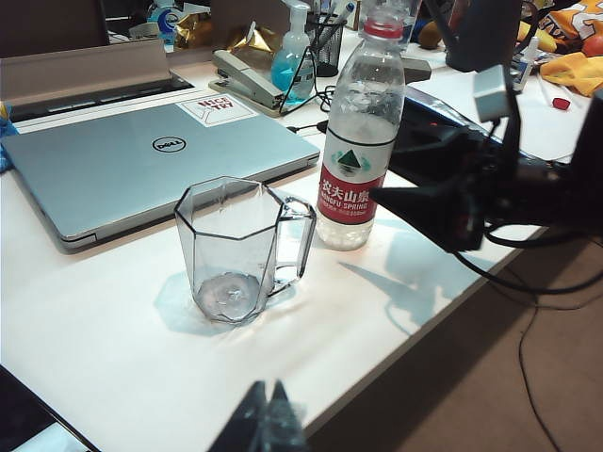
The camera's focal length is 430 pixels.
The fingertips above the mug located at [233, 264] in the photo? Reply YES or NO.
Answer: NO.
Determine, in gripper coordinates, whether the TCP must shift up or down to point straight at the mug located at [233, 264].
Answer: In the gripper's frame, pointing straight at the mug located at [233, 264] requires the gripper to move down.
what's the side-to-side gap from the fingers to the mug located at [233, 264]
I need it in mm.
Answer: The lateral shift required before the jaws line up with the mug located at [233, 264] is 48 mm to the left.
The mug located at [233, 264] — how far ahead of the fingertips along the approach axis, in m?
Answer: The forward offset of the mug located at [233, 264] from the gripper's fingertips along the gripper's pointing direction is 0.193 m.
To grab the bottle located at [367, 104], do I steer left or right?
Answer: Relative to my fingers, the bottle located at [367, 104] is on my right.
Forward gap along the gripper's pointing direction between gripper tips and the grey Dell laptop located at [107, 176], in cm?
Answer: The forward distance from the fingertips along the gripper's pointing direction to the grey Dell laptop located at [107, 176] is 37.1 cm.
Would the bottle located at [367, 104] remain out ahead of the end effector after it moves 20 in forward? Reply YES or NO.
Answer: NO.
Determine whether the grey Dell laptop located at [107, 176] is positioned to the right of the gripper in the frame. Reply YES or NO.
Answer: NO.
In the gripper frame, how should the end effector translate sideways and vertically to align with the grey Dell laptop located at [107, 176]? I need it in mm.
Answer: To center the grey Dell laptop located at [107, 176] on the tool axis, the gripper moves 215 mm to the left and 100 mm down.
